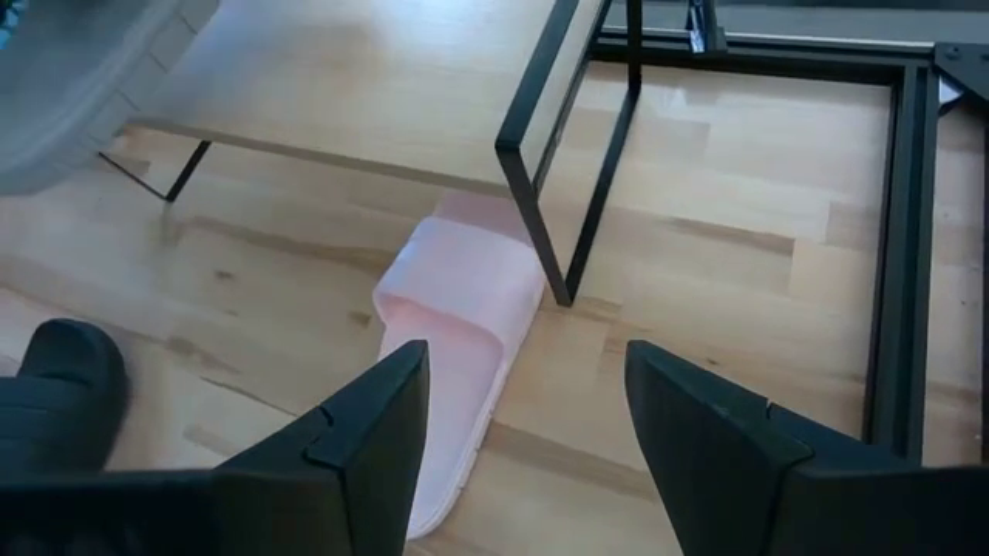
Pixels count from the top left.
Counting only the direction the gripper points, the pale pink slide is ahead of the jaw tips by 19.7cm.
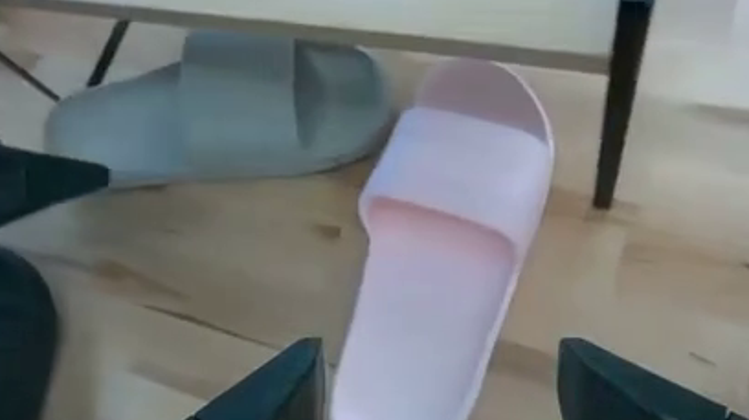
Counting only the direction the gripper points, the pink slide is ahead of the jaw tips by 22.5cm.
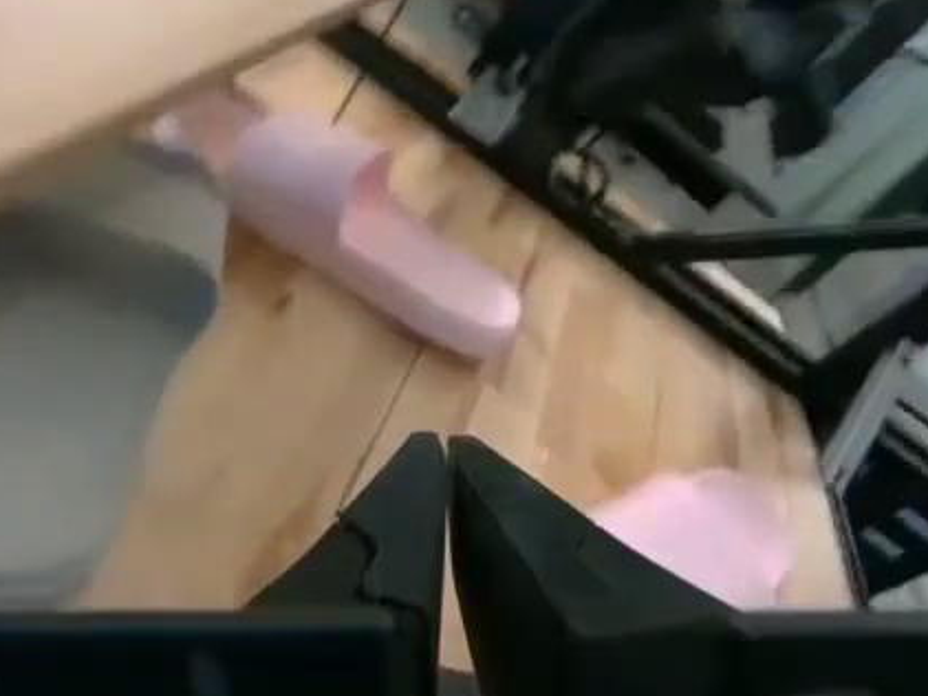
Counting only the direction the gripper points, the grey slide is ahead of the jaw tips by 15.3cm.
